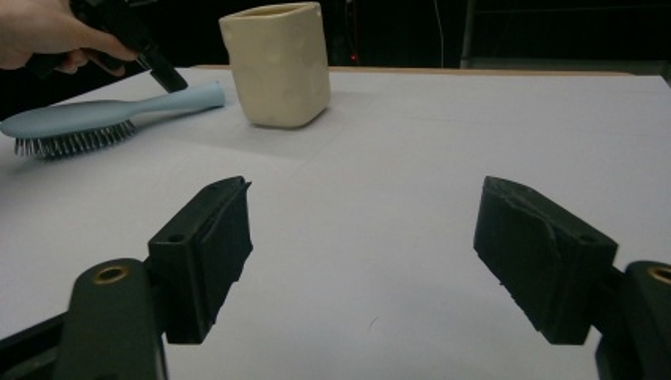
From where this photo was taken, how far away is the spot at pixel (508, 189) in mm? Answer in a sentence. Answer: The spot at pixel (508, 189) sits about 88mm away.
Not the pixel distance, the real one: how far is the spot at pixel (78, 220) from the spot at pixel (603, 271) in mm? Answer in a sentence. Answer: That's roughly 309mm.
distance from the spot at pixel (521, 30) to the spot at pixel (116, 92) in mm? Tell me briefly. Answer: roughly 1586mm
